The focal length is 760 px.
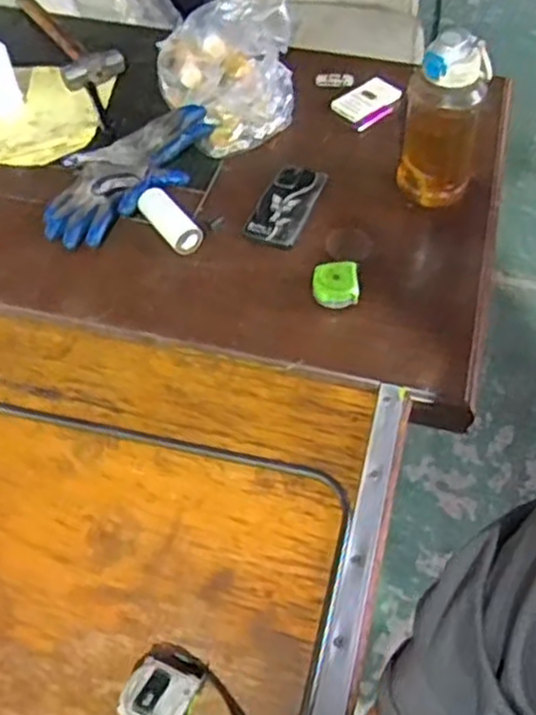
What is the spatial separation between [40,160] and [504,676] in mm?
1006

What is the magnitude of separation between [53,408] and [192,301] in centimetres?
21.3

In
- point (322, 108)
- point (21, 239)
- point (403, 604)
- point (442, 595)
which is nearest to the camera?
point (442, 595)

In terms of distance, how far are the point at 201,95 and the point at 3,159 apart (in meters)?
0.309

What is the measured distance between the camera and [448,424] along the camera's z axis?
0.877 metres

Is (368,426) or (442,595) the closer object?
(442,595)

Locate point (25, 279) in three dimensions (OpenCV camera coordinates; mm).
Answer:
(-308, -100, 991)

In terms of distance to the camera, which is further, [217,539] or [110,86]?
[110,86]

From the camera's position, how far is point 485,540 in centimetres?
39.2

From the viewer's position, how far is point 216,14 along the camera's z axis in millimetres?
1201

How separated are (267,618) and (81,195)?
610 mm

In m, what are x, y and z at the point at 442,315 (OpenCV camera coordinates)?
(0.216, -0.053, 0.933)

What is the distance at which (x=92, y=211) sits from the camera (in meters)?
1.031

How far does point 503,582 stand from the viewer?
14.07 inches

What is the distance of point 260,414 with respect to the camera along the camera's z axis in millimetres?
862

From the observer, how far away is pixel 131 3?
1.577 metres

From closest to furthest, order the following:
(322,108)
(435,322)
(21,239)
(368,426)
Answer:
1. (368,426)
2. (435,322)
3. (21,239)
4. (322,108)

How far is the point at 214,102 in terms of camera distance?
1.138 metres

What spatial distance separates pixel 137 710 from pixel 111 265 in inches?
21.70

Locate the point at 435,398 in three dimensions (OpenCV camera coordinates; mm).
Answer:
(191, 46, 867)

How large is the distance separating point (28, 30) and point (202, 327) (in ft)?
2.573

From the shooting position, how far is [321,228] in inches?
39.89

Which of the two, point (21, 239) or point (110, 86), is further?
point (110, 86)
